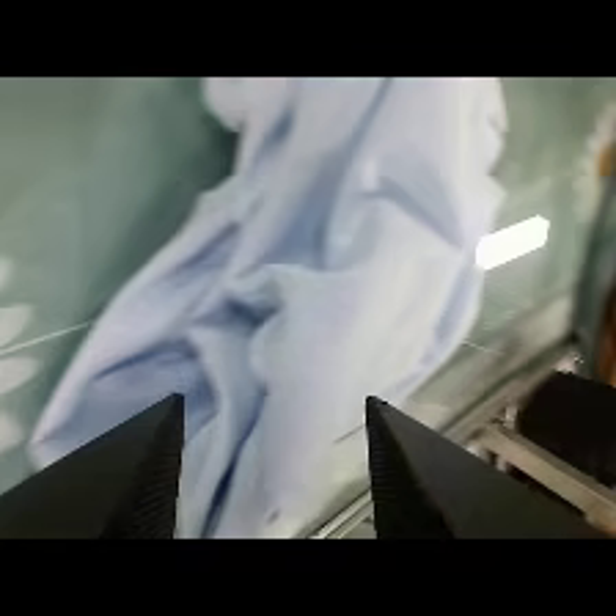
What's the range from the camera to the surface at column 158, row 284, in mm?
276
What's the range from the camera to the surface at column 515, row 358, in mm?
586
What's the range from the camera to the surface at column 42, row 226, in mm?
237
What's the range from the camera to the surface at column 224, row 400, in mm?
322
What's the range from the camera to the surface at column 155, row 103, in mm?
259
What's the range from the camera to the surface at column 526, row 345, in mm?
596
